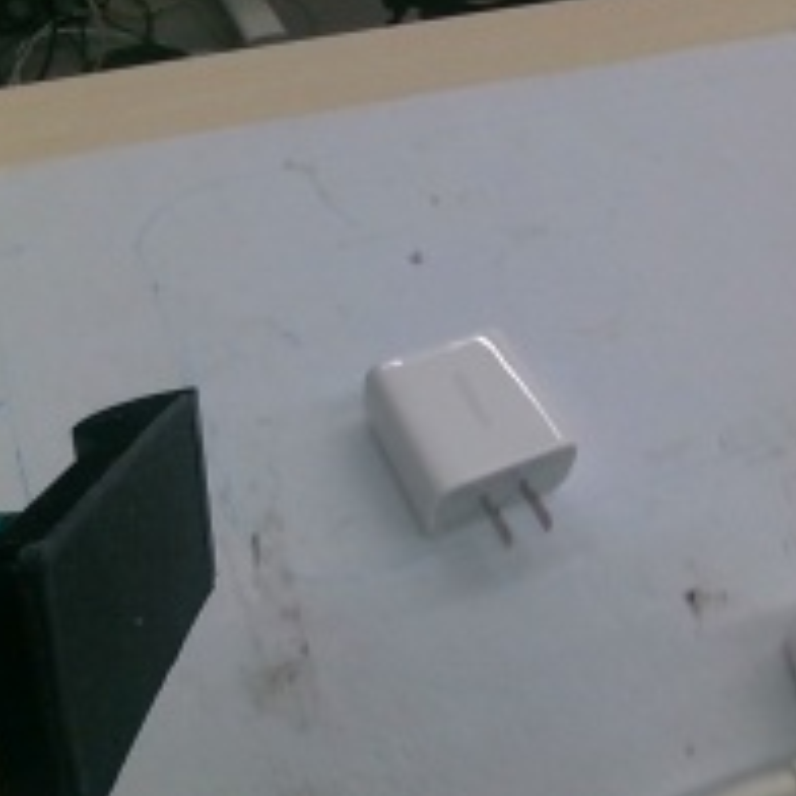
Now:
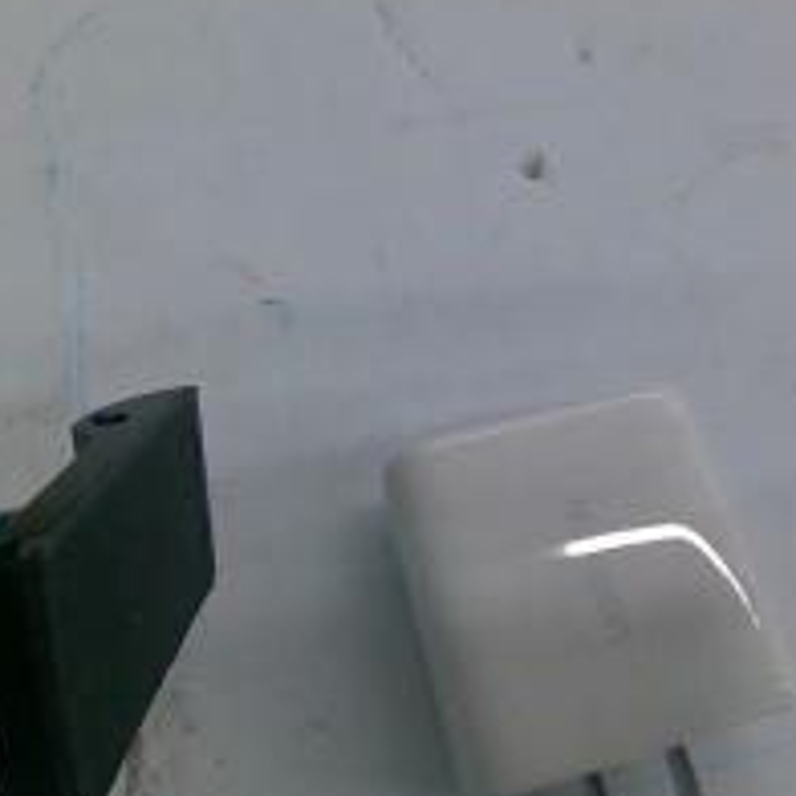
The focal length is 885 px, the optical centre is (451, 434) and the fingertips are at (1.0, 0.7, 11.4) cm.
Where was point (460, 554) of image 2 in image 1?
[410, 406]
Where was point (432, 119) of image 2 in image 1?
[357, 241]
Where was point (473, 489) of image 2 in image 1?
[411, 379]
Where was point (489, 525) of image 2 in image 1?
[421, 392]
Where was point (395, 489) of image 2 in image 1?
[371, 388]
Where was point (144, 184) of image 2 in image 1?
[207, 288]
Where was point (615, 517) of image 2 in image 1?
[478, 387]
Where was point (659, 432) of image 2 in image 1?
[492, 351]
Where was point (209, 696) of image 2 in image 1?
[288, 514]
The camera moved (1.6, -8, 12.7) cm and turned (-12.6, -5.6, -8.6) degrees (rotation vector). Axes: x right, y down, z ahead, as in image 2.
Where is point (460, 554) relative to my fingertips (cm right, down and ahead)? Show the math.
Same point in image 1: (410, 406)
Lens distortion: small
Corrected for the turn = (410, 406) rotated by (12.6, 5.6, 8.6) degrees = (516, 208)
Shift in y = 208 - 554 = -346 px
Pixels from centre = 208 - 434 = -226 px
Depth = (focal length * move down - pixels from centre * move ahead) / shift = (885 * (-8) - (-226) * 12.7) / (-346) = (-7080 - (-2870.2)) / (-346) = -4209.8 / (-346) = 12.2 cm
Right of the camera = (x - centre x) * depth / focal length = (460 - 451) * 12.2 / 885 = 0.1 cm
Down from the camera = (y - centre y) * depth / focal length = (554 - 434) * 12.2 / 885 = 1.7 cm
From the fingertips = (right, down, depth) - fingertips = (0.1, 1.7, 12.2) - (1.0, 0.7, 11.4) = (-0.9, 1.0, 0.8) cm
If I closed now, would that point be between the fingertips? maybe
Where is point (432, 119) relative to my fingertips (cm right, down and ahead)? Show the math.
Same point in image 1: (357, 241)
Lens distortion: small
Corrected for the turn = (357, 241) rotated by (12.6, 5.6, 8.6) degrees = (487, 19)
Shift in y = 19 - 119 = -100 px
Pixels from centre = 19 - 434 = -415 px
Depth = (focal length * move down - pixels from centre * move ahead) / shift = (885 * (-8) - (-415) * 12.7) / (-100) = (-7080 - (-5270.5)) / (-100) = -1809.5 / (-100) = 18.1 cm
Right of the camera = (x - centre x) * depth / focal length = (432 - 451) * 18.1 / 885 = -0.4 cm
Down from the camera = (y - centre y) * depth / focal length = (119 - 434) * 18.1 / 885 = -6.4 cm
From the fingertips = (right, down, depth) - fingertips = (-0.4, -6.4, 18.1) - (1.0, 0.7, 11.4) = (-1.4, -7.1, 6.7) cm
If I closed now, would that point be between the fingertips? no
